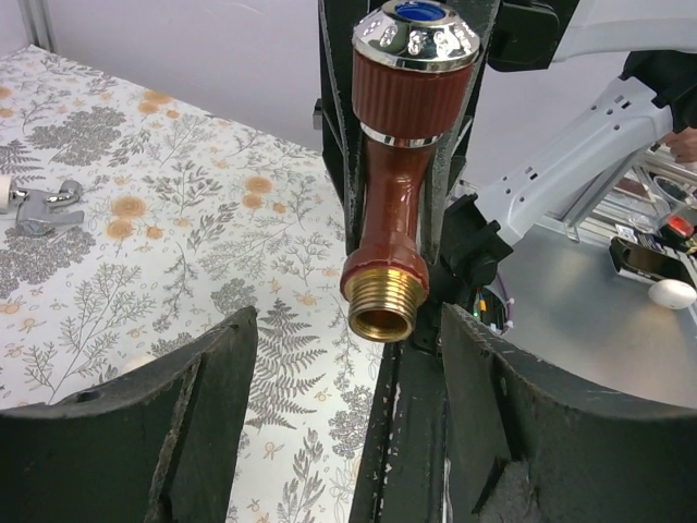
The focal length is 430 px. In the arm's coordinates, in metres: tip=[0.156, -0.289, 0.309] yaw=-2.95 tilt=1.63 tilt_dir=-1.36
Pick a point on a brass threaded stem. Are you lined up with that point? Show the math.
Brass threaded stem: at (386, 296)
Going straight down, the gripper lands at: (349, 319)
Gap right in the picture ≈ 0.005 m
Gap up in the picture ≈ -0.009 m, ignoring height (the point only appears above the landing spot because of the viewpoint)
Picture right, in the arm's axes = (cos(yaw), sin(yaw)) = (cos(-2.95), sin(-2.95)) = (-0.982, -0.190)
Picture up, in the arm's axes = (-sin(yaw), cos(yaw)) = (0.190, -0.982)
Move = gap right × picture right + gap up × picture up = 0.005 × (-0.982, -0.190) + (-0.009) × (0.190, -0.982) = (-0.007, 0.008) m
New position = tip + move = (0.156, -0.289) + (-0.007, 0.008) = (0.149, -0.281) m
Length of the move = √((-0.007)² + 0.008²) = 0.011 m
Lined up (within 0.02 m)? 0.011 < 0.02, so yes
